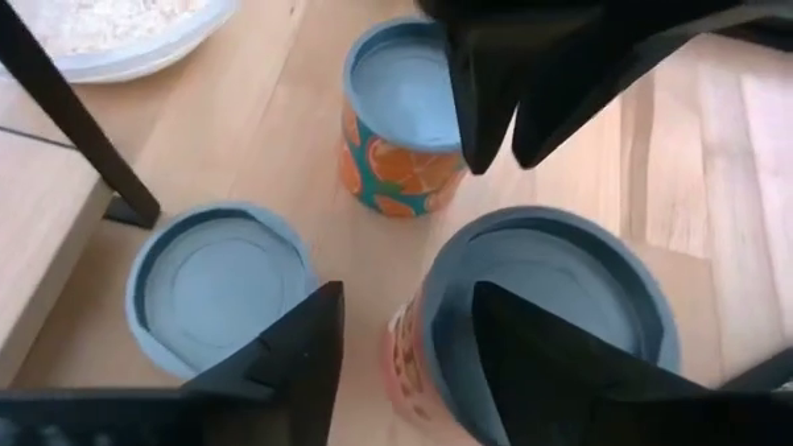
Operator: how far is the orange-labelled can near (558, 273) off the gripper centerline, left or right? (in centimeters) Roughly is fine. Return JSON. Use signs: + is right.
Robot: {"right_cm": 4}
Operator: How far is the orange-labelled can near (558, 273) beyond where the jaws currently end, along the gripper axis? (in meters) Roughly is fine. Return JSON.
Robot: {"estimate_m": 0.01}
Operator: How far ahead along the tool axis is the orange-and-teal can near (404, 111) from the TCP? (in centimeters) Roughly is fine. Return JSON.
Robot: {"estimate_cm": 7}
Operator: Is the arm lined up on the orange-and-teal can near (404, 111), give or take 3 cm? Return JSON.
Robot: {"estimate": false}
